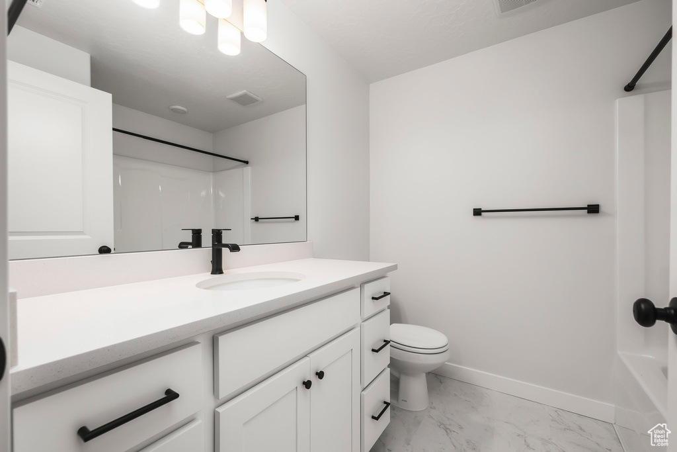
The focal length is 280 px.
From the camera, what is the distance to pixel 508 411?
168cm

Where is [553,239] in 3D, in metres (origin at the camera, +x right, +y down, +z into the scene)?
(1.32, 0.09, 1.75)

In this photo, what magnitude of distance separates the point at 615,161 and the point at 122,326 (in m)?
2.28

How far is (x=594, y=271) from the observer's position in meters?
1.64

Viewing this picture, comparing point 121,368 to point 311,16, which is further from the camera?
point 311,16

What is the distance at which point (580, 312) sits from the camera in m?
1.68

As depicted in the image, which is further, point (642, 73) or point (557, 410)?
point (557, 410)

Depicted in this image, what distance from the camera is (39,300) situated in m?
0.71

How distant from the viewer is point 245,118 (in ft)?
4.50

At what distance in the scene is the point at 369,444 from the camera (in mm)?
1193

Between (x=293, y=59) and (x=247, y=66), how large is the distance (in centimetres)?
36

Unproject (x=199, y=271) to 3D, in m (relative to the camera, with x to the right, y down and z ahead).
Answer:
(-0.56, 0.18, 1.14)

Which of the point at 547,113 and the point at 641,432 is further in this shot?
the point at 547,113

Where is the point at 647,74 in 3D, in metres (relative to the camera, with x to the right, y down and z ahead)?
(1.63, -0.80, 1.50)

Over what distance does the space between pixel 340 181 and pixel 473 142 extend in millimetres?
963

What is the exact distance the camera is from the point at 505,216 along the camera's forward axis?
1.88 metres

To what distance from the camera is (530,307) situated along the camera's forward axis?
5.92 ft

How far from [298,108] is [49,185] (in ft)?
3.91

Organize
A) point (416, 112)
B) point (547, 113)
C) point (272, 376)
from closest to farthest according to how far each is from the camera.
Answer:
point (272, 376) < point (547, 113) < point (416, 112)

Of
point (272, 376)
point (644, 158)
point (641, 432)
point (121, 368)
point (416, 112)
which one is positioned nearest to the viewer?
point (121, 368)

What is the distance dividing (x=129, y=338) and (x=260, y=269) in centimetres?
84

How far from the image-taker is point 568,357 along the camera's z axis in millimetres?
1700

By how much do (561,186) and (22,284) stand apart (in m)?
2.40
